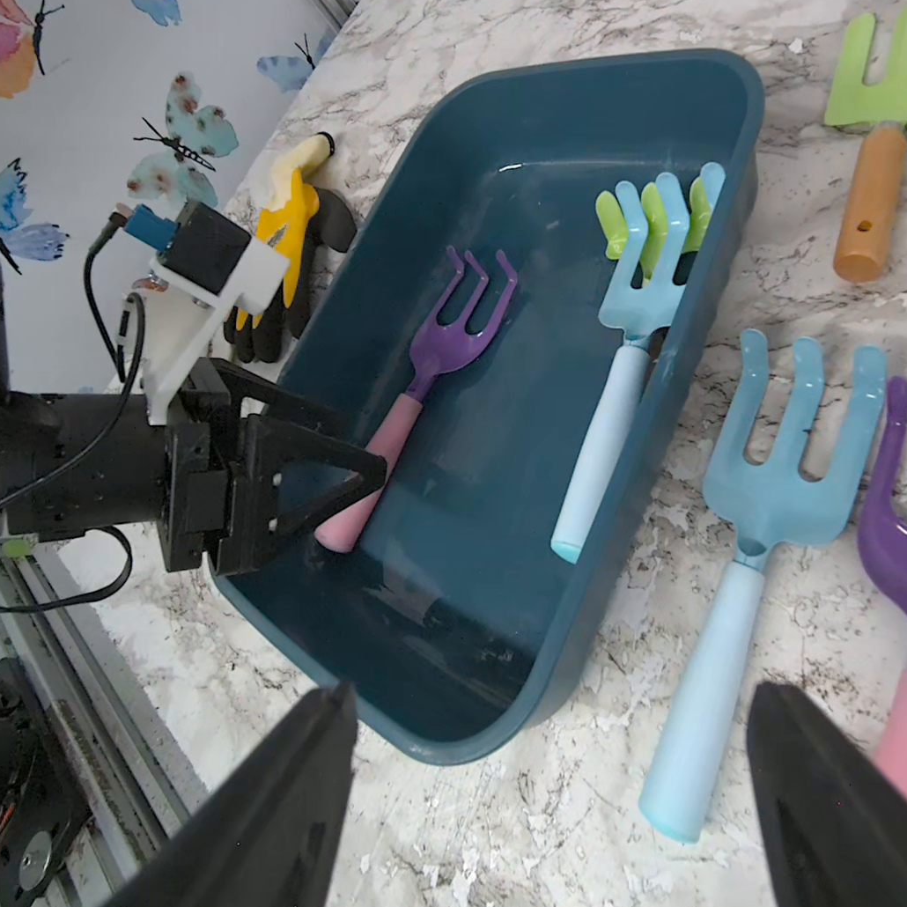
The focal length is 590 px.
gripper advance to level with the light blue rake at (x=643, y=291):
25.4 cm
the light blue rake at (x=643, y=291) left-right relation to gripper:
right
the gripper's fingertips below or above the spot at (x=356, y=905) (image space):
above
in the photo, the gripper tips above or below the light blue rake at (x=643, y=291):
below
